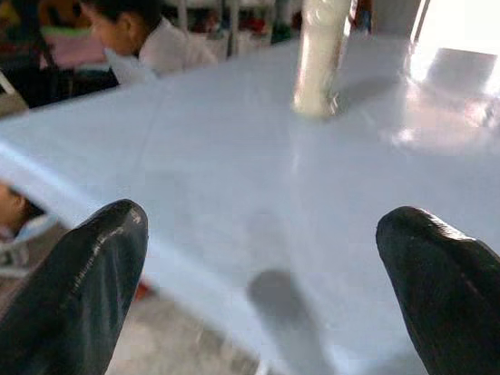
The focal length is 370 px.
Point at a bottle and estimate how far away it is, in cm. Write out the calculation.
Pixel: (329, 4)
Edges: (301, 45), (343, 51)
Size in the image = sqrt((343 - 301)^2 + (51 - 45)^2) = 42 px
True size ≈ 3.7 cm
Depth = focal length * true size / size in the image = 370 * 3.7 / 42 = 32.6 cm
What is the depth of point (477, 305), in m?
0.065
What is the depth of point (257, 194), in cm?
23.9
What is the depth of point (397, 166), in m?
0.281
